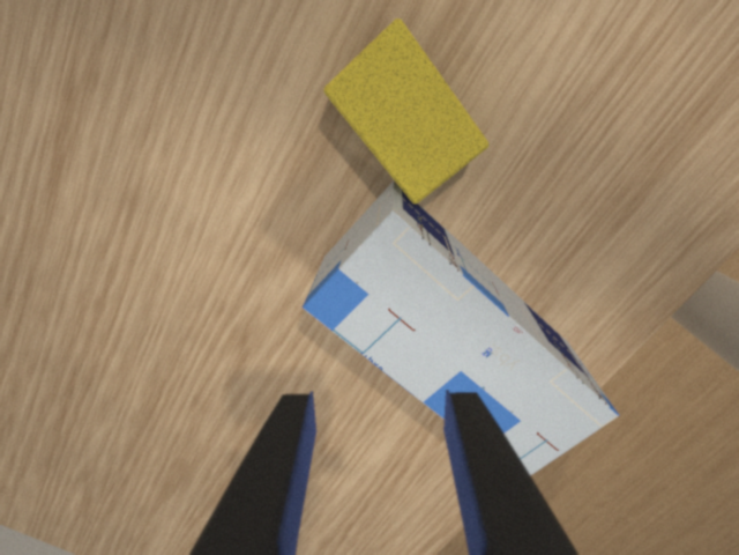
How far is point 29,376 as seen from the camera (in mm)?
413

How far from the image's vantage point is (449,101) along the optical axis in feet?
0.864

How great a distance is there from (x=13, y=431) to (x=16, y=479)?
6.9 cm

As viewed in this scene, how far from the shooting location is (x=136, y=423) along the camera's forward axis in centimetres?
42.8

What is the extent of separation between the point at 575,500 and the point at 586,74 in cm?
138.5

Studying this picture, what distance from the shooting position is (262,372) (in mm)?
396

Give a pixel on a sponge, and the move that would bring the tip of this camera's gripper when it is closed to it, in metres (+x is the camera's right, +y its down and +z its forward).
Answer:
[405, 112], offset (0.020, -0.130, 0.175)

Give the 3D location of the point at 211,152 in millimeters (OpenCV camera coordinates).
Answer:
(-117, -93, 322)

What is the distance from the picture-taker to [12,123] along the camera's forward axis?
322 millimetres

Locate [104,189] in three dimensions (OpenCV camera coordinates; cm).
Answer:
(-20.7, -6.9, 33.8)

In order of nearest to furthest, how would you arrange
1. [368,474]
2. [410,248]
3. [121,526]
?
[410,248] < [368,474] < [121,526]

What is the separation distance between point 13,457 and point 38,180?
31.2 cm

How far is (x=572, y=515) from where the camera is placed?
52.44 inches

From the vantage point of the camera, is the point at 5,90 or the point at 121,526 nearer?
the point at 5,90

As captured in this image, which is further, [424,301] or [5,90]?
[5,90]

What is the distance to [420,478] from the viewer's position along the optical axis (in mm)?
435

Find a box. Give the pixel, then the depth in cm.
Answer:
(454, 330), 26.3 cm

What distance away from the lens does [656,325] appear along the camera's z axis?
14.01 inches

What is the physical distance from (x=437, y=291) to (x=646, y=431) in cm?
126.0
